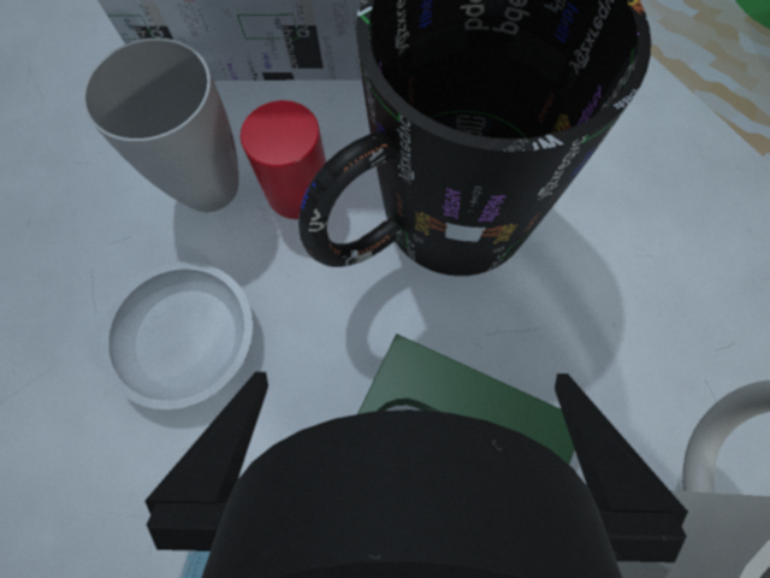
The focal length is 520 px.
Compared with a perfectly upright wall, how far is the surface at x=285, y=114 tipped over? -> 90°
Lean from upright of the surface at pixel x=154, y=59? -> 1°
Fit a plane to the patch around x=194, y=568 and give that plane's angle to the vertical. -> 90°
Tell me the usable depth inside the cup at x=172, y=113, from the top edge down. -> 7.0 cm
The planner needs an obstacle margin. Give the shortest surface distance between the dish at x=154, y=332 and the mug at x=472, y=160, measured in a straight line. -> 4.4 cm
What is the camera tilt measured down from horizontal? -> 70°
